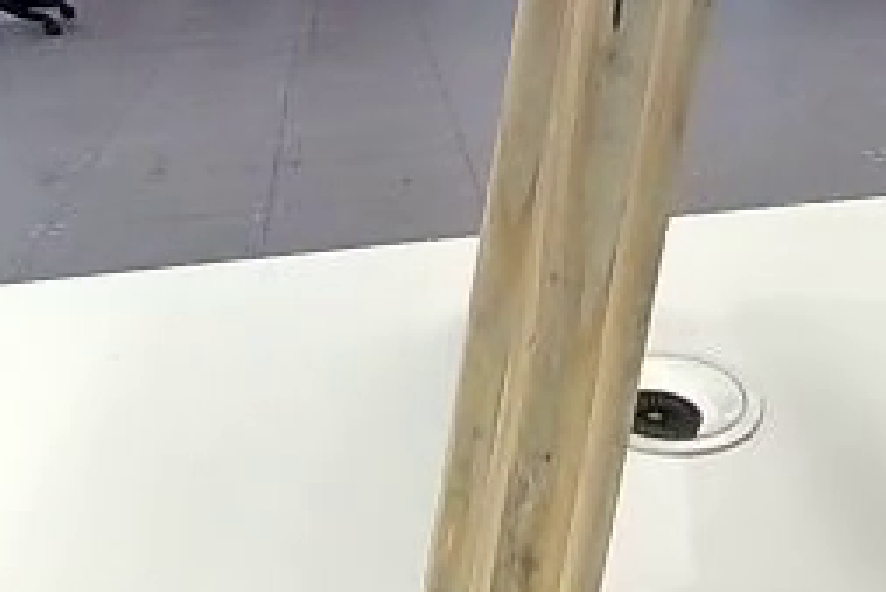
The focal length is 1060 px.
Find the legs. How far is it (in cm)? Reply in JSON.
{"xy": [579, 225], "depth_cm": 20.6}
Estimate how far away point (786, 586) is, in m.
0.272
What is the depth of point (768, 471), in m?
0.321
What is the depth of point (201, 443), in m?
0.345
